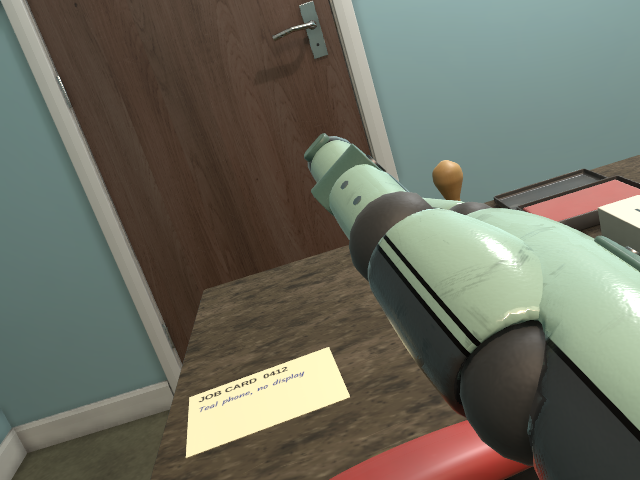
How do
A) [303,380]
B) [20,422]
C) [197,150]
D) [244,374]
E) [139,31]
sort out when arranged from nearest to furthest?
[303,380], [244,374], [139,31], [197,150], [20,422]

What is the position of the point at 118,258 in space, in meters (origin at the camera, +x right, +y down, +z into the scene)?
(-0.615, 0.056, 1.846)

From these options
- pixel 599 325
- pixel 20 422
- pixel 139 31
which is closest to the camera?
pixel 599 325

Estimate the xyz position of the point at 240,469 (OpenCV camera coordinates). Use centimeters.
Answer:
(-5.1, 14.6, 38.6)

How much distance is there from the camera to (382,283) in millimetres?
98

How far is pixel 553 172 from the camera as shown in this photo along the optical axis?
1.88 metres

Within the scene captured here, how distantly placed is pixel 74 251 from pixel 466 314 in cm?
192.2

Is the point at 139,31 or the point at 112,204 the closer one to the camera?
the point at 139,31

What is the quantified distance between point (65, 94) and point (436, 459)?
170.0cm

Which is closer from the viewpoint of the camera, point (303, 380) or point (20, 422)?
point (303, 380)

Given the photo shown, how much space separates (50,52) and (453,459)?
1730 mm

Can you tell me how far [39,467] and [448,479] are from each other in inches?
79.30

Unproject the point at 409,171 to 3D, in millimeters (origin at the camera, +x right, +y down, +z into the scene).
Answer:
(273, -209, 1845)

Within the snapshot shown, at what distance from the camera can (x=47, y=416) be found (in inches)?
79.06

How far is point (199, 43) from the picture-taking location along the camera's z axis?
5.547ft

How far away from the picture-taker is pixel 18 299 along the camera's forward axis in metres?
1.88

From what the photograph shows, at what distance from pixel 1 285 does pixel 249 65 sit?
101.5 centimetres

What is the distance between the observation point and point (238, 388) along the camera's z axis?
0.48 meters

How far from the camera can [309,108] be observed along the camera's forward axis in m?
1.77

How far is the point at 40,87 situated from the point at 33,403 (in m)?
1.02

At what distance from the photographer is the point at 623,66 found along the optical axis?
5.893ft

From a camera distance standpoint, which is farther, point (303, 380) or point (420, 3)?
point (420, 3)

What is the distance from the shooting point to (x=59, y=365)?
1.96m
